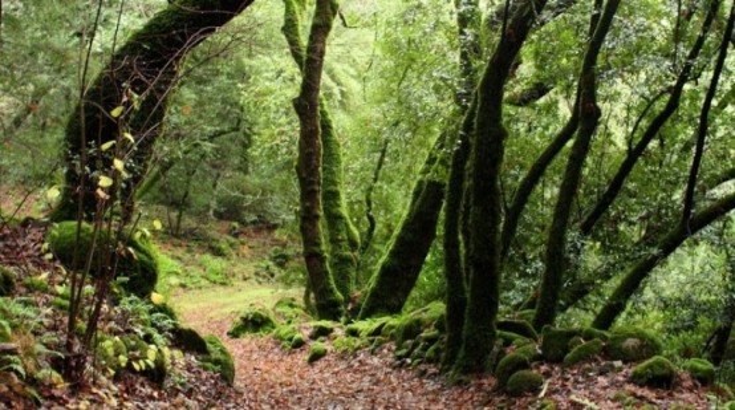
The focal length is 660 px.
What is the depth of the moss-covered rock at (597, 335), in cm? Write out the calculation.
Edge pixels: (583, 333), (609, 335)
Real size: about 29.2 cm
Size in the image = sqrt((609 - 583)^2 + (335 - 333)^2) = 26 px
Distance from the camera = focal length * real size / size in the image = 660 * 29.2 / 26 = 741.2 cm
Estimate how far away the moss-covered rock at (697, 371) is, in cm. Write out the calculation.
Edge pixels: (683, 367), (715, 368)
Real size: about 31.5 cm
Size in the image = sqrt((715 - 683)^2 + (368 - 367)^2) = 32 px
Distance from the camera = focal length * real size / size in the image = 660 * 31.5 / 32 = 649.7 cm
